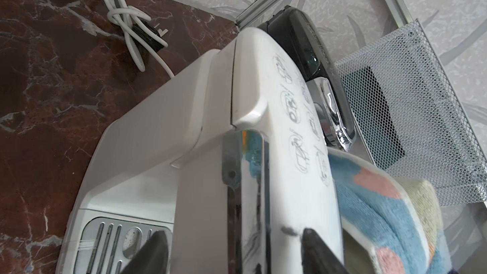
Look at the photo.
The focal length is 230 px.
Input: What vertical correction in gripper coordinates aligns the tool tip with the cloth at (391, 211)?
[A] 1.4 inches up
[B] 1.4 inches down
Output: B
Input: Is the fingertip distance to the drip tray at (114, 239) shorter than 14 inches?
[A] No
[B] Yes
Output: B
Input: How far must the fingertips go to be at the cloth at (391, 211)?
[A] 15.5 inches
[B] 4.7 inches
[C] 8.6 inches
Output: B
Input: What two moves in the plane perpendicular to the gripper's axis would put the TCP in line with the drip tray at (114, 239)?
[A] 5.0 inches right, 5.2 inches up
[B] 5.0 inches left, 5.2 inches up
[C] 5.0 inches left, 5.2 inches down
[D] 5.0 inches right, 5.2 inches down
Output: C
